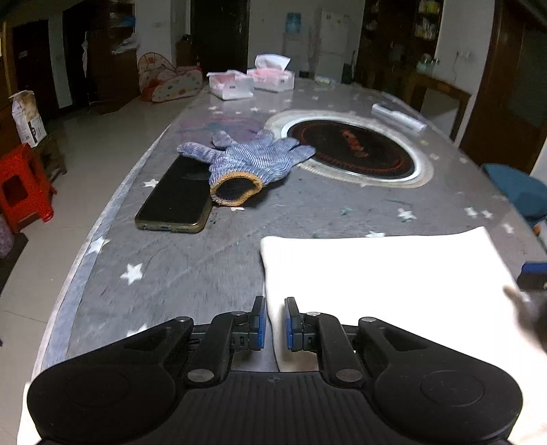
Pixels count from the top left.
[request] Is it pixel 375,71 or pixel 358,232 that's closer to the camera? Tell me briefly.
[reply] Should be pixel 358,232.
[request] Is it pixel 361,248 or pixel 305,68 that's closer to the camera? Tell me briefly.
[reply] Should be pixel 361,248.
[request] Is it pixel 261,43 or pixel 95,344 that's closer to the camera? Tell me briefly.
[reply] Should be pixel 95,344.
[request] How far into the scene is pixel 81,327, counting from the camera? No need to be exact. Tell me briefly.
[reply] 15 centimeters from the camera.
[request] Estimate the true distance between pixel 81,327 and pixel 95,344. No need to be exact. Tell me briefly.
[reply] 2 centimeters or so.
